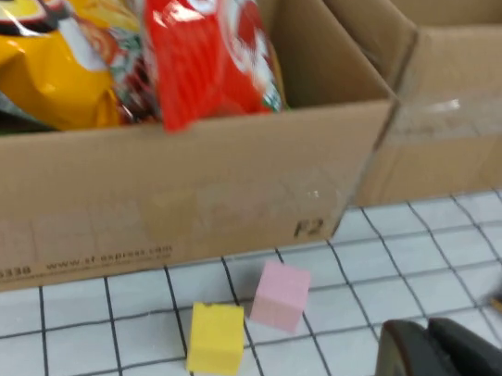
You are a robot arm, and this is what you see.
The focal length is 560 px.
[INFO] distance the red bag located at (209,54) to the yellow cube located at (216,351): 197 millimeters
